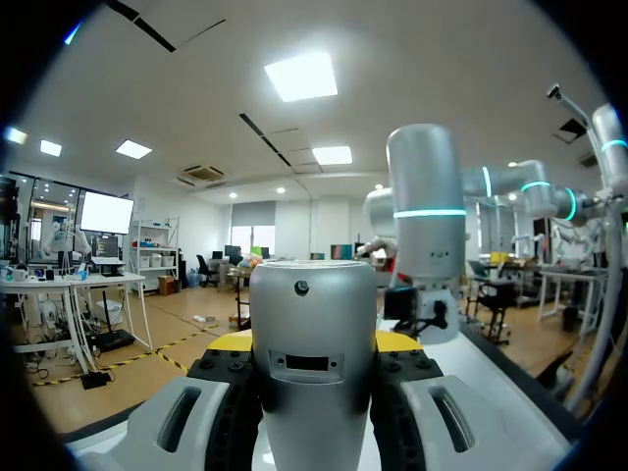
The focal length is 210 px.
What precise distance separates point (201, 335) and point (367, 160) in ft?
12.180

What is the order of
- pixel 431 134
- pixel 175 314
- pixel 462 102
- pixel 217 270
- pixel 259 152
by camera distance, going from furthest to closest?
1. pixel 217 270
2. pixel 259 152
3. pixel 175 314
4. pixel 462 102
5. pixel 431 134

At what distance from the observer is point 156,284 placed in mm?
3508

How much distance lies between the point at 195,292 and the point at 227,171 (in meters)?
2.745

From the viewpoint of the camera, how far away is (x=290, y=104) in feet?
6.438

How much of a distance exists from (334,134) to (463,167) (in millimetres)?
2567

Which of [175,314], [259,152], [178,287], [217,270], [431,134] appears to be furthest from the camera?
[217,270]

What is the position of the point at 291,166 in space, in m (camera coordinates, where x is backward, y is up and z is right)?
(-3.809, 1.475, -0.518)

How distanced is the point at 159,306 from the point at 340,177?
422.9cm

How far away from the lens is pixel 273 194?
517.8cm

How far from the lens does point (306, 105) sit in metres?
1.993

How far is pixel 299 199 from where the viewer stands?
18.294ft

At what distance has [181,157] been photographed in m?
2.872

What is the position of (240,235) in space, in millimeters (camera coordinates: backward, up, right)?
(-5822, 196, -2287)

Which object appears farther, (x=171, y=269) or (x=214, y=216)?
(x=214, y=216)

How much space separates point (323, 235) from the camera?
5.431 metres

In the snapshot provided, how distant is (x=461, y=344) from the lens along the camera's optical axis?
41.1 cm

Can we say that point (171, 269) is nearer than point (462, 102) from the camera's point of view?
No

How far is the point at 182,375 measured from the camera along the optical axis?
1134mm

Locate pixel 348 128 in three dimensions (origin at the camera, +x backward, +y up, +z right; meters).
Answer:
(-2.467, 1.537, 0.403)

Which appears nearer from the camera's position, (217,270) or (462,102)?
(462,102)

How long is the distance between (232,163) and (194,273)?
3058mm

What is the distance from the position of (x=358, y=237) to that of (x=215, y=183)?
3.856m
